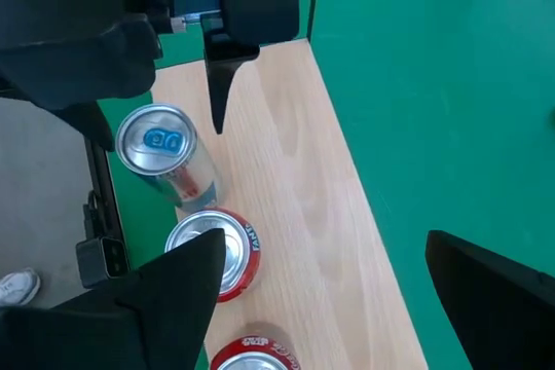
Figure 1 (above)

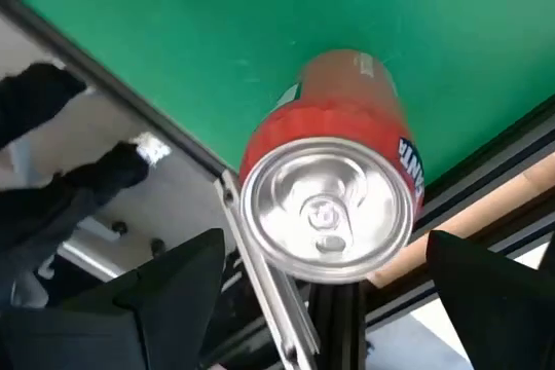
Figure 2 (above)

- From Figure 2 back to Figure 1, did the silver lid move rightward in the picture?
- No.
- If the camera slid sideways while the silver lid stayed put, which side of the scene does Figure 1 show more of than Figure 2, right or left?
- Right.
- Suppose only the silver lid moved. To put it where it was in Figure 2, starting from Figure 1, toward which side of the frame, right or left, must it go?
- Right.
